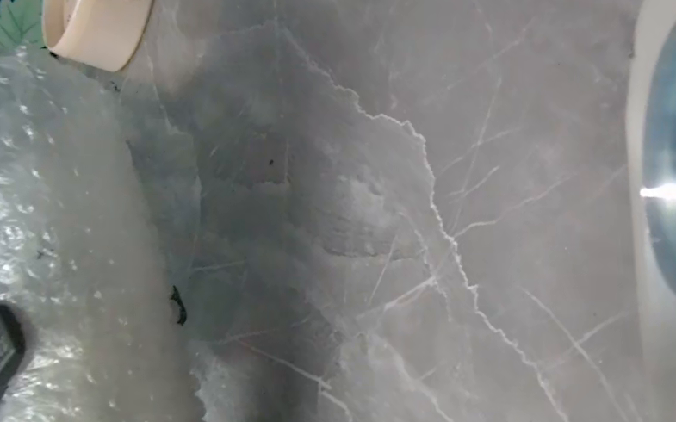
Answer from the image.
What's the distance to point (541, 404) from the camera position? Approximately 157 millimeters.
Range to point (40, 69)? Approximately 243 millimeters.
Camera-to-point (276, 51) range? Approximately 341 millimeters.
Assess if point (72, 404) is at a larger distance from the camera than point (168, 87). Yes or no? No.
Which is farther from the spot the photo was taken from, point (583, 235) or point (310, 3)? Point (310, 3).
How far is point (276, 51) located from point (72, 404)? Approximately 194 millimeters.
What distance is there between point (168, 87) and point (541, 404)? Approximately 369 millimeters.
